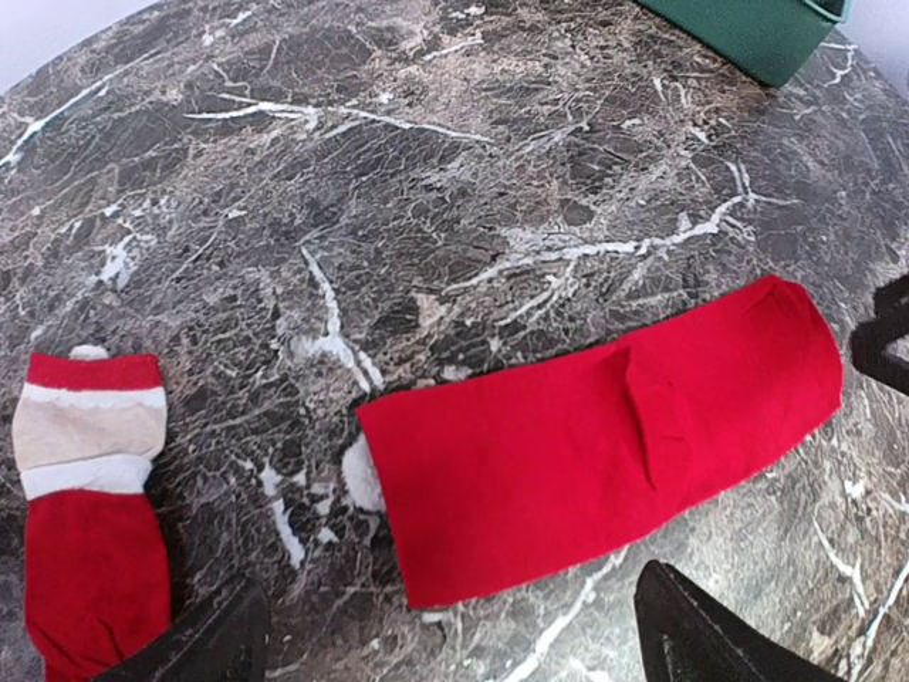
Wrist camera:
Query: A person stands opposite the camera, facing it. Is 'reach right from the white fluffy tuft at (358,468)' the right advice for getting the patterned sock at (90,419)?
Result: yes
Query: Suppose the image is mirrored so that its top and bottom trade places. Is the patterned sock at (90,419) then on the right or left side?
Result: left
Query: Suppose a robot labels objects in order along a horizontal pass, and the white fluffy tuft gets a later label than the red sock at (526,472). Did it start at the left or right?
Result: right
